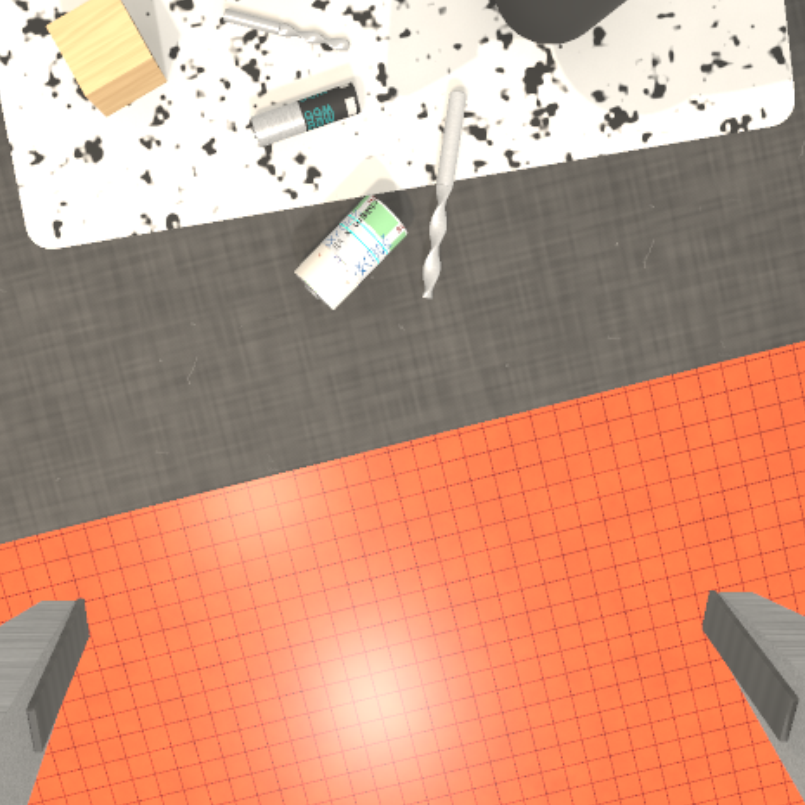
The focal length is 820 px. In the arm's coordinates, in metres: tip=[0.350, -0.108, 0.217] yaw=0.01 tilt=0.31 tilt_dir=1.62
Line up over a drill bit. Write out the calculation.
Drill bit: at (444, 186)
Going straight down, the gripper lands at: (353, 435)
Offset right in the picture: about 0.043 m
Offset up in the picture: about 0.120 m
Picture right, in the arm's axes = (cos(yaw), sin(yaw)) = (cos(0.01), sin(0.01)) = (1.000, 0.010)
Picture up, in the arm's axes = (-sin(yaw), cos(yaw)) = (-0.010, 1.000)
Move = offset right * picture right + offset up * picture up = 0.043 * (1.000, 0.010) + 0.120 * (-0.010, 1.000) = (0.042, 0.120) m
New position = tip + move = (0.350, -0.108) + (0.042, 0.120) = (0.392, 0.012) m
Length of the move = sqrt(0.042^2 + 0.120^2) = 0.127 m
Lined up to begin with (within 0.02 m)? 0.127 >= 0.02, so no
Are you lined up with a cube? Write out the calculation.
Cube: at (106, 52)
Going straight down, the gripper lands at: (353, 435)
Offset right in the picture: about -0.107 m
Offset up in the picture: about 0.172 m
Picture right, in the arm's axes = (cos(yaw), sin(yaw)) = (cos(0.01), sin(0.01)) = (1.000, 0.010)
Picture up, in the arm's axes = (-sin(yaw), cos(yaw)) = (-0.010, 1.000)
Move = offset right * picture right + offset up * picture up = -0.107 * (1.000, 0.010) + 0.172 * (-0.010, 1.000) = (-0.109, 0.171) m
New position = tip + move = (0.350, -0.108) + (-0.109, 0.171) = (0.241, 0.063) m
Length of the move = sqrt((-0.109)^2 + 0.171^2) = 0.203 m
Lined up (within 0.02 m)? 0.203 >= 0.02, so no
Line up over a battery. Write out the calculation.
Battery: at (350, 251)
Going straight down, the gripper lands at: (353, 435)
Offset right in the picture: about -0.001 m
Offset up in the picture: about 0.087 m
Picture right, in the arm's axes = (cos(yaw), sin(yaw)) = (cos(0.01), sin(0.01)) = (1.000, 0.010)
Picture up, in the arm's axes = (-sin(yaw), cos(yaw)) = (-0.010, 1.000)
Move = offset right * picture right + offset up * picture up = -0.001 * (1.000, 0.010) + 0.087 * (-0.010, 1.000) = (-0.002, 0.087) m
New position = tip + move = (0.350, -0.108) + (-0.002, 0.087) = (0.348, -0.021) m
Length of the move = sqrt((-0.002)^2 + 0.087^2) = 0.087 m
Lined up to begin with (within 0.02 m)? 0.087 >= 0.02, so no
